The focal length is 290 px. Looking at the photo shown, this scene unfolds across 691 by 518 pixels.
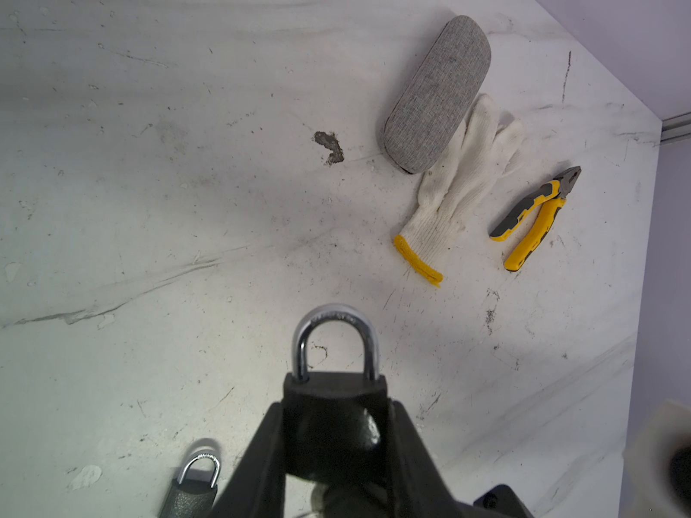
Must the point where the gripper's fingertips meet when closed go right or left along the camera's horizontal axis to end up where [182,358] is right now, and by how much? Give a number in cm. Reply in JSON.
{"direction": "left", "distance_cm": 11.4}

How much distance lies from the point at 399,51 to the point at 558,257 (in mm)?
318

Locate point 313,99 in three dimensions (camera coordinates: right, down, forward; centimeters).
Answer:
(-2.8, -12.7, 24.7)

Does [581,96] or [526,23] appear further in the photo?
[581,96]

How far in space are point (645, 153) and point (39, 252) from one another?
773 millimetres

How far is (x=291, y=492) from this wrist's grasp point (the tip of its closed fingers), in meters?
0.20

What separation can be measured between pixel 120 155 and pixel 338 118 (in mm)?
168

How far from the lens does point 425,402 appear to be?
0.30m

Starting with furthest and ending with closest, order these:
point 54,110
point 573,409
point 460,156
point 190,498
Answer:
point 573,409 > point 460,156 > point 190,498 > point 54,110

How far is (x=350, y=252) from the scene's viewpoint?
0.864 feet

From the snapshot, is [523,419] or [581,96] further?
[581,96]

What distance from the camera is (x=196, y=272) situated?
21.0 centimetres

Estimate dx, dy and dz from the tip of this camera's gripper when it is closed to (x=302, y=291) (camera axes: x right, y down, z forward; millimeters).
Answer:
(-33, -24, 150)

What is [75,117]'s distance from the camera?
0.18 m

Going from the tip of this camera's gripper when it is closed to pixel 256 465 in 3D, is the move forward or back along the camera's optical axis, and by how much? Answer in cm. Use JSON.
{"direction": "back", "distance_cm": 2.7}

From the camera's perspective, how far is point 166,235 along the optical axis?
0.20 metres

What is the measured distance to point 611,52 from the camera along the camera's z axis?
440 mm

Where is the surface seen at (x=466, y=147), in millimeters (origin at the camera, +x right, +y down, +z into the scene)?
(127, -110, 310)

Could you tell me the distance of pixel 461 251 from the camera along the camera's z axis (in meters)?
0.32

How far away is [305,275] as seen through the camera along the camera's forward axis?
246mm

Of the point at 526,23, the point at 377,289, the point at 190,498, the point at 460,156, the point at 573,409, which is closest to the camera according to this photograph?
the point at 190,498

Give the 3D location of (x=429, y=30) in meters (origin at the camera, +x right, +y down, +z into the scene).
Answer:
(0.086, -0.219, 0.299)

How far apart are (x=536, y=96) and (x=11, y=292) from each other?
0.53m

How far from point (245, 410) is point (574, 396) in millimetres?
443

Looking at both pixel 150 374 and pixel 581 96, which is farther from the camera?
pixel 581 96

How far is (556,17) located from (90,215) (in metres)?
0.57

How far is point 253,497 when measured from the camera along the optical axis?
0.06 meters
